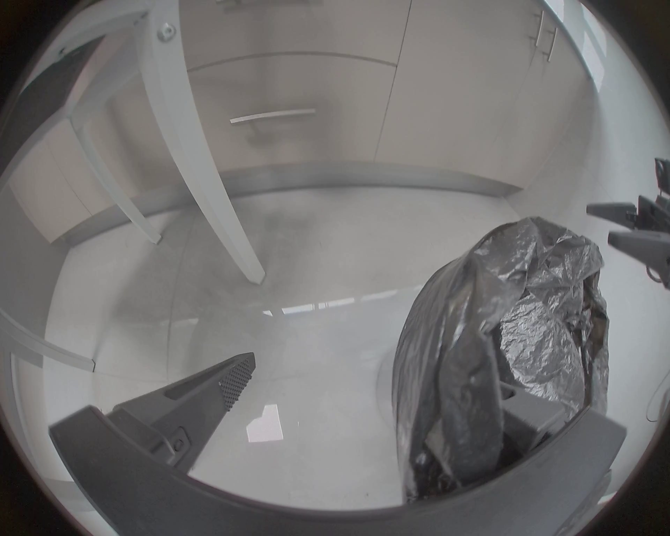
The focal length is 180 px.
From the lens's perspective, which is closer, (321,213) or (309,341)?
(309,341)

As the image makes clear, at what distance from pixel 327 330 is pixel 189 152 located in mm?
298

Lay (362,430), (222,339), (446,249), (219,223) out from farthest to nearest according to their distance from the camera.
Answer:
(446,249) > (222,339) > (362,430) > (219,223)

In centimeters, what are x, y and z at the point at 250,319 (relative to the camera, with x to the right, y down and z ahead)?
(-14.7, 9.0, 29.3)

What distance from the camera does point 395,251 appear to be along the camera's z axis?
400 millimetres

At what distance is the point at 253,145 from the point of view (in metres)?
0.307

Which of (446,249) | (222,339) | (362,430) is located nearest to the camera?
(362,430)

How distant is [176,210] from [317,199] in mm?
423

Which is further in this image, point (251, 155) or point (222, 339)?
point (251, 155)

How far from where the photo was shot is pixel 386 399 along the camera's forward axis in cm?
24.3

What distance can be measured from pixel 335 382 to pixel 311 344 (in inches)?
2.84

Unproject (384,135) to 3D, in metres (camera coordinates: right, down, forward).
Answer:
(0.111, -0.297, 0.340)

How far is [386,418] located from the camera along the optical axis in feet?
0.744

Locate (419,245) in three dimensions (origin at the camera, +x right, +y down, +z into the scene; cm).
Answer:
(21.0, -5.7, 41.8)

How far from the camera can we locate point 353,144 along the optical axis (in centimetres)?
35.1

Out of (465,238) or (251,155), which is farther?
(465,238)

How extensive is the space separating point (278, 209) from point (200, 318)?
30.7 centimetres

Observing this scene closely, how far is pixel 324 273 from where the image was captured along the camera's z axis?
1.161ft

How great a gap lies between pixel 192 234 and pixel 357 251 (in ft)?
1.331

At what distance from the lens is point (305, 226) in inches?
16.30

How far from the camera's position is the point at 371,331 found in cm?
30.2

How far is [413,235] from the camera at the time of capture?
0.434m

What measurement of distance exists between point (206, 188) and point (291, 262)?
227 mm
